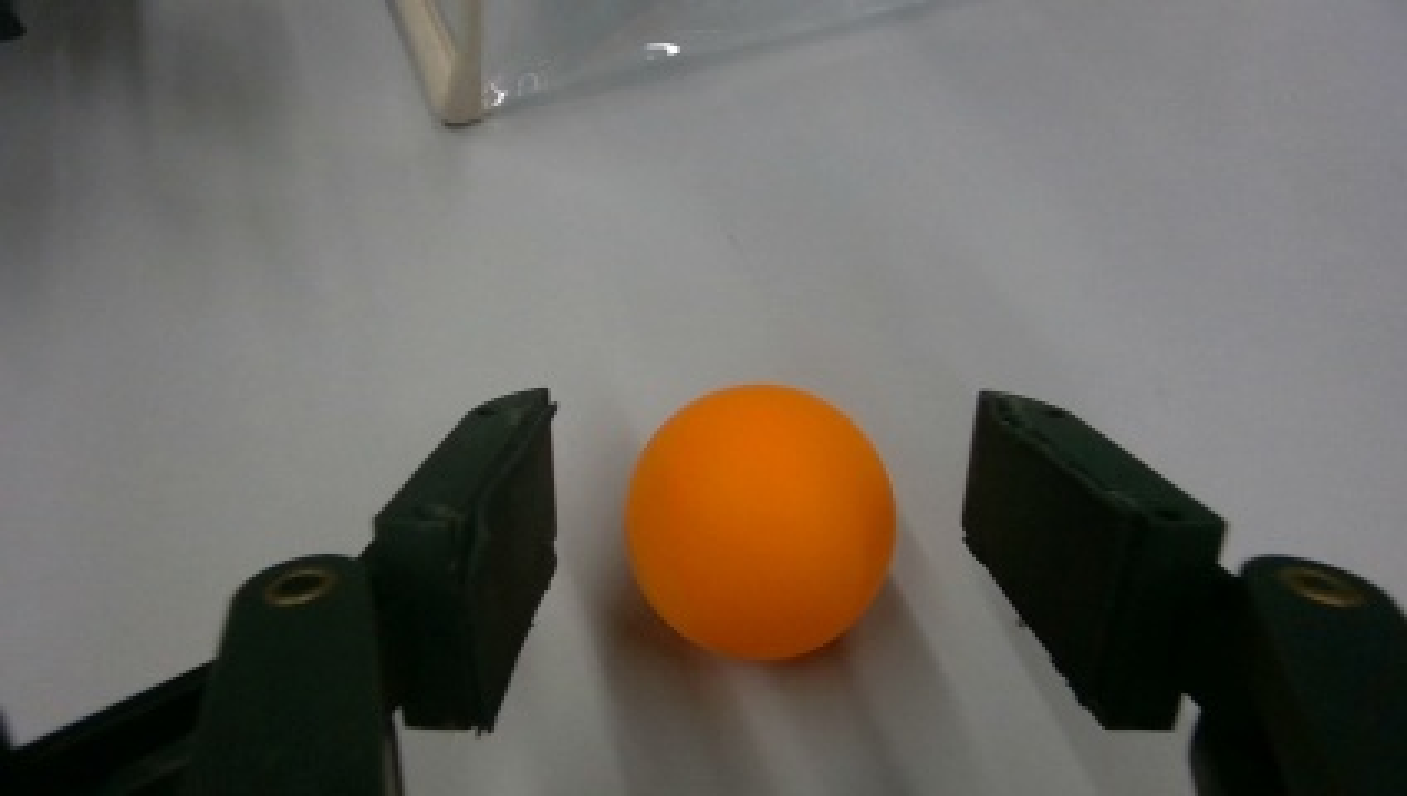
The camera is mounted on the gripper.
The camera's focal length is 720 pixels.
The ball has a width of 3.8 cm.
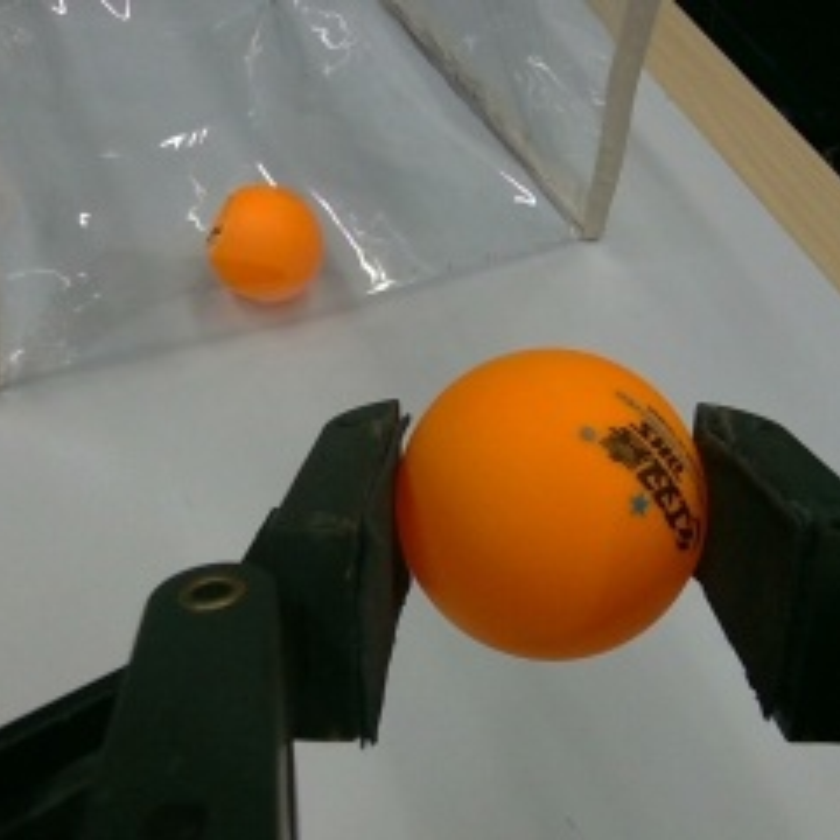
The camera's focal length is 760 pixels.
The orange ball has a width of 3.7 cm.
